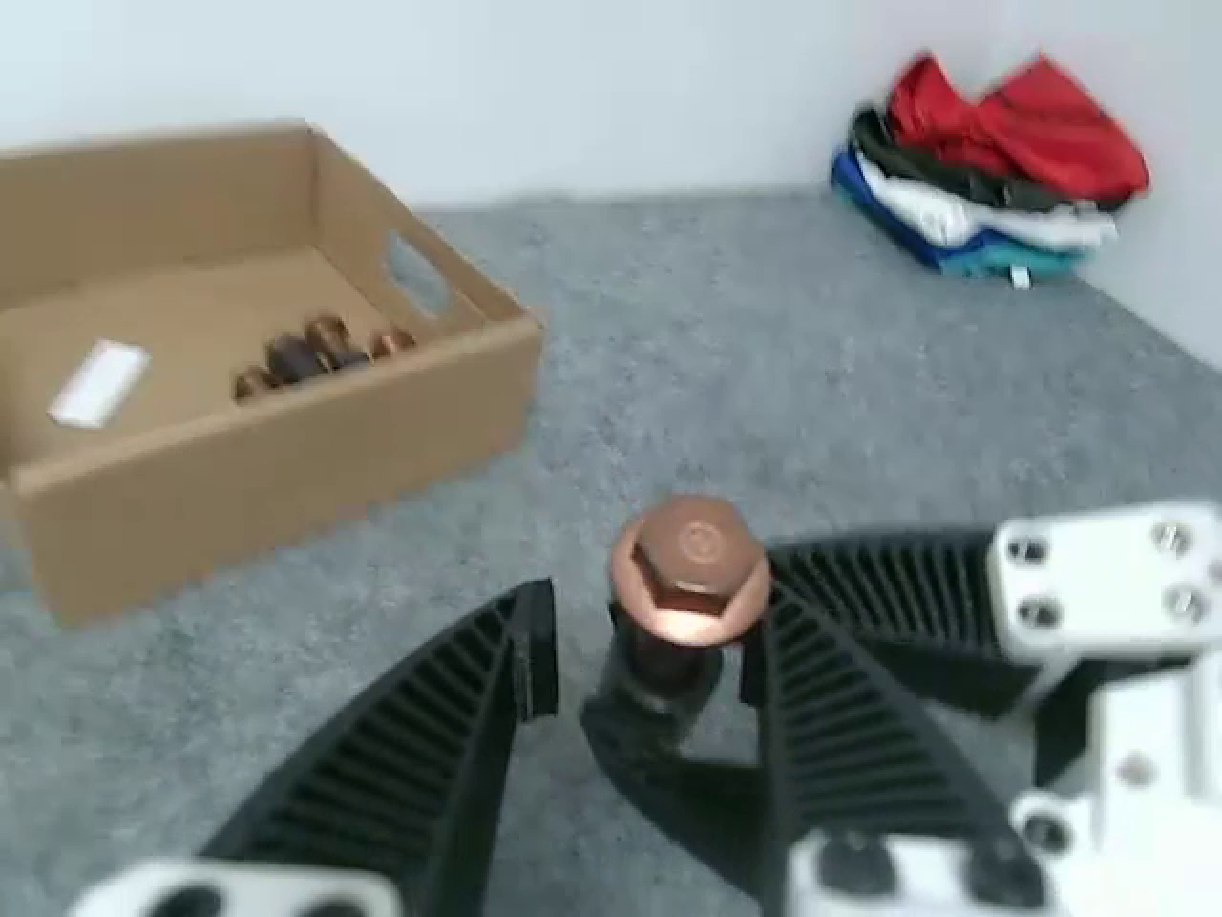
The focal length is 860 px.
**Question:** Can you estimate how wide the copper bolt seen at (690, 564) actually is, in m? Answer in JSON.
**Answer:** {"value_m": 0.020}

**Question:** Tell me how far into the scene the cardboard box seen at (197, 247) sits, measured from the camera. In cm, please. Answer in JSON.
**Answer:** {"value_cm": 42.5}

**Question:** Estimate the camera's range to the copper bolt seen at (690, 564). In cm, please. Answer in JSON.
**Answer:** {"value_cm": 11.2}

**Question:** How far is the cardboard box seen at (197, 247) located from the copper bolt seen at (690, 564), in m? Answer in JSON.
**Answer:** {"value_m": 0.397}

